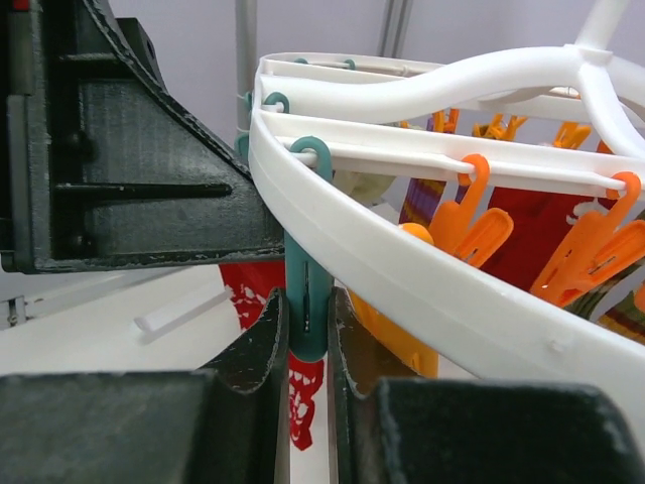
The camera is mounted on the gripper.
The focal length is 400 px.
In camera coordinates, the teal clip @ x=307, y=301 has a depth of 12.8 cm.
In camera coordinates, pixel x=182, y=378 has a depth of 3.9 cm.
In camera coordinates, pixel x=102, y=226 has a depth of 11.4 cm.
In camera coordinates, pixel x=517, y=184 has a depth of 14.3 cm.
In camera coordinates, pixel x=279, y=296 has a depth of 13.0 cm.
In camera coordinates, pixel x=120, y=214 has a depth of 11.6 cm.
